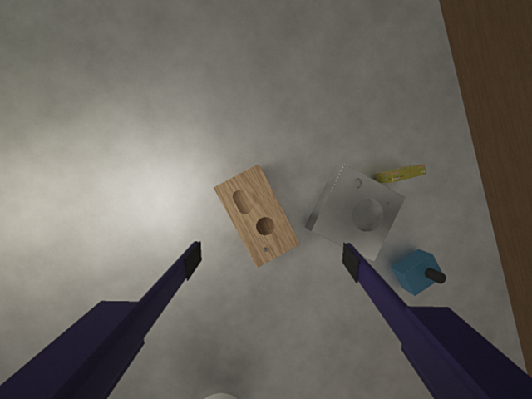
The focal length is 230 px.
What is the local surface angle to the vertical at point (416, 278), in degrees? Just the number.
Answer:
90
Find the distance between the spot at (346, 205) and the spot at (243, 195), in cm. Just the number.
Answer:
16.1
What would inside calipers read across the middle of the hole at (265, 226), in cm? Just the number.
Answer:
2.6
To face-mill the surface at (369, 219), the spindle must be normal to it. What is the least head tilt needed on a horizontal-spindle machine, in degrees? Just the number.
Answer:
90
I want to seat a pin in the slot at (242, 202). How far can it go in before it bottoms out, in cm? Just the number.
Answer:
0.7
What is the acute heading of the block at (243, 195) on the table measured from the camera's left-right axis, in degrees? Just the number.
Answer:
62
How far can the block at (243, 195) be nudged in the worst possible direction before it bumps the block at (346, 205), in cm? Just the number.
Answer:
2.7
